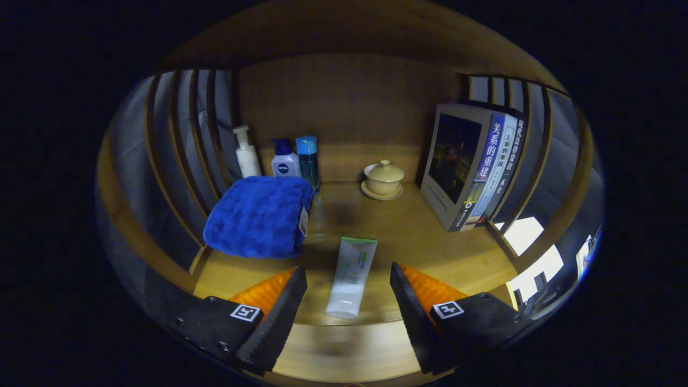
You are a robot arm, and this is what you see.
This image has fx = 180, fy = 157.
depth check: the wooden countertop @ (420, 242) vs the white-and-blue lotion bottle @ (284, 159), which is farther the white-and-blue lotion bottle
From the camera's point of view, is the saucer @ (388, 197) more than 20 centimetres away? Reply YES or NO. YES
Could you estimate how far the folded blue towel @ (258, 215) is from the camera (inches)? ~9.8 inches
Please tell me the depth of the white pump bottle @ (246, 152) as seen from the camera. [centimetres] ~32.4 centimetres
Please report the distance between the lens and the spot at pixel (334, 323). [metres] ~0.164 metres
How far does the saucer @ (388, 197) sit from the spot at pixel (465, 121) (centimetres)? ~23.5 centimetres
